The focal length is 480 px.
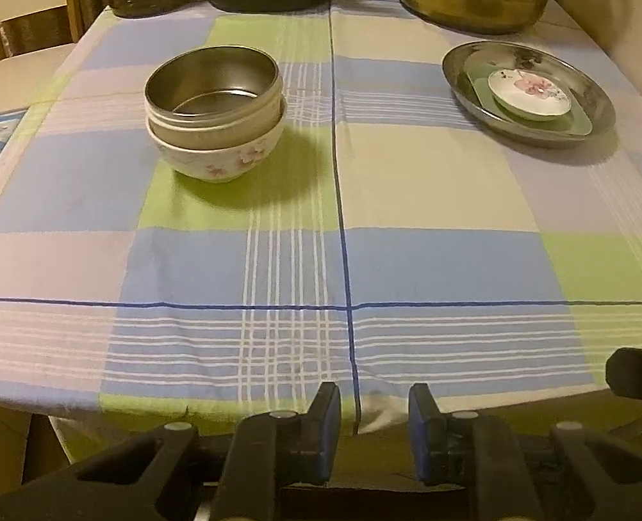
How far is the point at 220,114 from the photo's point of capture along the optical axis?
1.121 ft

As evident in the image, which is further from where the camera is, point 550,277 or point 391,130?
point 391,130

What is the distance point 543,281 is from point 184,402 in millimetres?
286

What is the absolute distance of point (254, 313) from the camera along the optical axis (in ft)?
1.113

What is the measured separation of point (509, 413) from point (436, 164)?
0.806 feet

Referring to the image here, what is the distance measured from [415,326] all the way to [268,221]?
15.1 cm

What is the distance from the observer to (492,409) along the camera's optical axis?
29.4cm

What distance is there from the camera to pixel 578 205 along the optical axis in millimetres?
412

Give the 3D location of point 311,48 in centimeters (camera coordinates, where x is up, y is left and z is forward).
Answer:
(28.2, 1.8, 59.2)

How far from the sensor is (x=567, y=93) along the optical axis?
517 mm

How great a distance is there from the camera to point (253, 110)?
35.1 centimetres

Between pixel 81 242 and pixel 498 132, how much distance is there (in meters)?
0.426

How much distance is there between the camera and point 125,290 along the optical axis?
0.348 m

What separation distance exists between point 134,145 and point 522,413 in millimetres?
431

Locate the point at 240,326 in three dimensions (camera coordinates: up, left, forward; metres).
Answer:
(-0.046, 0.057, 0.333)

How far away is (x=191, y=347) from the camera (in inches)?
12.57

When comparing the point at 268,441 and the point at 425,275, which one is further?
the point at 425,275

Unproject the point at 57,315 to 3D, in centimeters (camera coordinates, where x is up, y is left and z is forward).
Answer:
(-4.1, 20.7, 33.2)

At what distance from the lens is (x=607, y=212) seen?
1.336 ft

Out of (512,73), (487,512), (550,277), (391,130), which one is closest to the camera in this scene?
(487,512)

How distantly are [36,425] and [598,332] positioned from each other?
1222 mm

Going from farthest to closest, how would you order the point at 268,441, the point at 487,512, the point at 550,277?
1. the point at 550,277
2. the point at 268,441
3. the point at 487,512

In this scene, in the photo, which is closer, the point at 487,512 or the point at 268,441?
the point at 487,512
